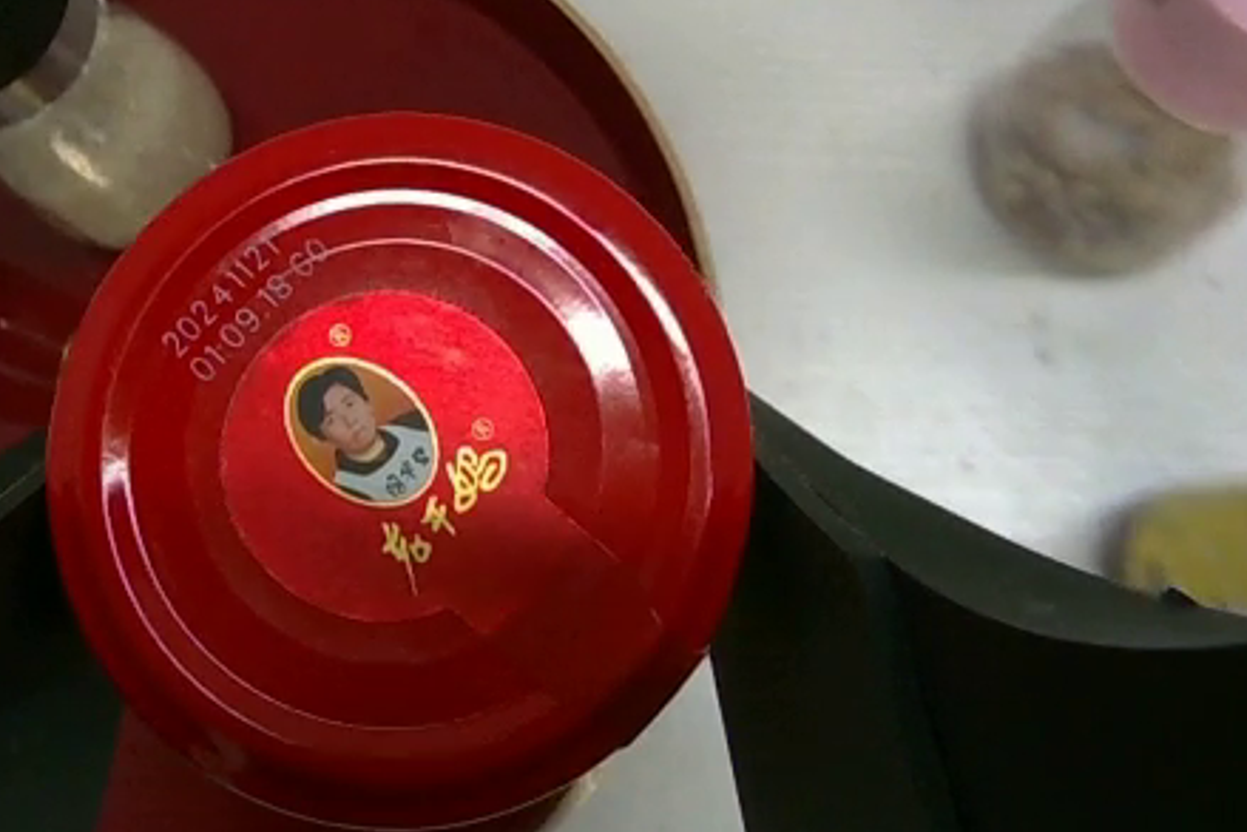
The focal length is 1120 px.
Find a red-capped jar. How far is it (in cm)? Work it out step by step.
Location: (401, 427)
Edge pixels: (401, 115), (401, 827)
Size in pixels = 827 − 115 = 712 px
True size ≈ 6.4 cm
Distance = focal length × true size / size in pixels = 1120 × 6.4 / 712 = 10.1 cm
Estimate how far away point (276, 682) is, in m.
0.095
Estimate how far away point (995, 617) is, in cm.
6.6
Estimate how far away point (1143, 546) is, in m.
0.252
